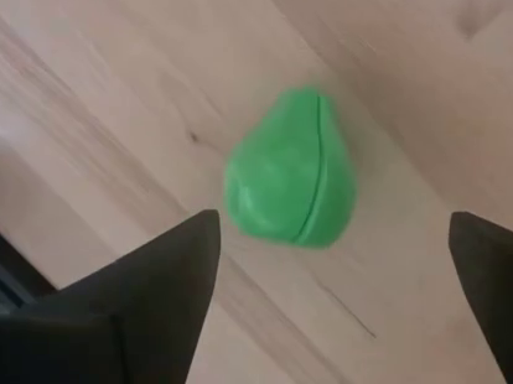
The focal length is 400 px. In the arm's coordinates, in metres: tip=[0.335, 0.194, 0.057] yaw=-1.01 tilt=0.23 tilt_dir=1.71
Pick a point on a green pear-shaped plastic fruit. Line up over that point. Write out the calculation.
Green pear-shaped plastic fruit: at (290, 185)
Going straight down, the gripper lands at: (356, 187)
Gap right in the image ≈ -0.021 m
Gap up in the image ≈ 0.002 m
Image right, in the arm's axes = (cos(yaw), sin(yaw)) = (cos(-1.01), sin(-1.01)) = (0.532, -0.847)
Image up, in the arm's axes = (-sin(yaw), cos(yaw)) = (0.847, 0.532)
Move = gap right · image right + gap up · image up = -0.021 · (0.532, -0.847) + 0.002 · (0.847, 0.532) = (-0.009, 0.019) m
Target = tip + move = (0.335, 0.194) + (-0.009, 0.019) = (0.326, 0.213) m
Length of the move = √((-0.009)² + 0.019²) = 0.021 m
Lined up before the move (within 0.02 m)? 0.021 ≥ 0.02, so no
